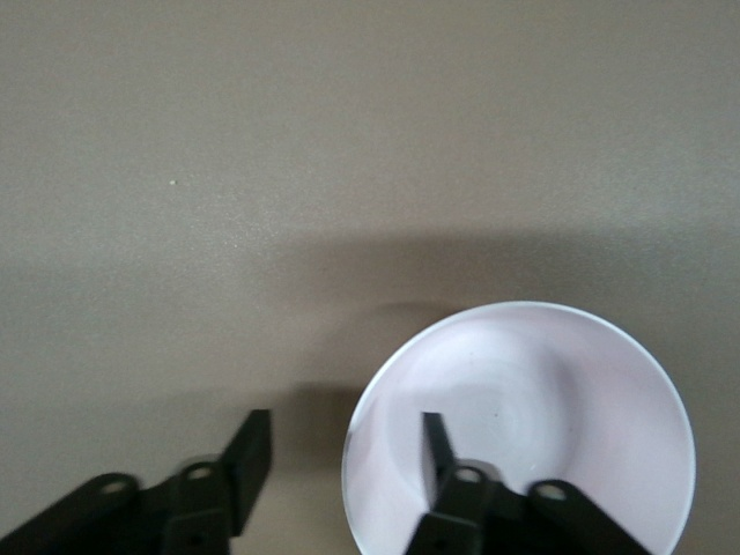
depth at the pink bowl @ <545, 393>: 18.9 cm
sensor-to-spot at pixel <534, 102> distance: 18.6 cm
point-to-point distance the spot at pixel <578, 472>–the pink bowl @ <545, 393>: 3.4 cm
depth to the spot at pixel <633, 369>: 16.2 cm
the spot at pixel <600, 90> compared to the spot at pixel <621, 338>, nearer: The spot at pixel <621, 338>
